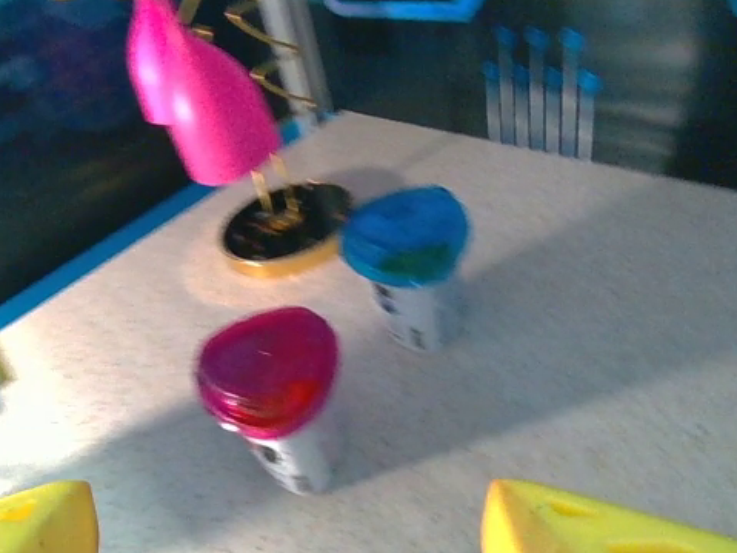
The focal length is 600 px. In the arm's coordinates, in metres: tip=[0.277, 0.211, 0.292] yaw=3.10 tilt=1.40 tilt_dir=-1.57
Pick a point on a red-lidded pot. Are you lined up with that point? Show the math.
Red-lidded pot: pixel (266, 372)
Going straight down, the gripper lands: below the image
Offset right in the image ≈ -0.058 m
Offset up in the image ≈ 0.216 m
Image right, in the arm's axes = (cos(yaw), sin(yaw)) = (cos(3.10), sin(3.10)) = (-0.999, 0.042)
Image up, in the arm's axes = (-sin(yaw), cos(yaw)) = (-0.042, -0.999)
Move = offset right × image right + offset up × image up = -0.058 × (-0.999, 0.042) + 0.216 × (-0.042, -0.999) = (0.049, -0.218) m
Target = tip + move = (0.277, 0.211) + (0.049, -0.218) = (0.326, -0.007) m
Distance to move = √(0.049² + (-0.218)²) = 0.223 m
Lined up (within 0.02 m)? 0.223 ≥ 0.02, so no
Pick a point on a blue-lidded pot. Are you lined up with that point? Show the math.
Blue-lidded pot: pixel (405, 239)
Going straight down, the gripper lands: below the image
Offset right in the image ≈ 0.047 m
Offset up in the image ≈ 0.324 m
Image right, in the arm's axes = (cos(yaw), sin(yaw)) = (cos(3.10), sin(3.10)) = (-0.999, 0.042)
Image up, in the arm's axes = (-sin(yaw), cos(yaw)) = (-0.042, -0.999)
Move = offset right × image right + offset up × image up = 0.047 × (-0.999, 0.042) + 0.324 × (-0.042, -0.999) = (-0.061, -0.322) m
Target = tip + move = (0.277, 0.211) + (-0.061, -0.322) = (0.216, -0.111) m
Distance to move = √((-0.061)² + (-0.322)²) = 0.328 m
Lined up (within 0.02 m)? 0.328 ≥ 0.02, so no
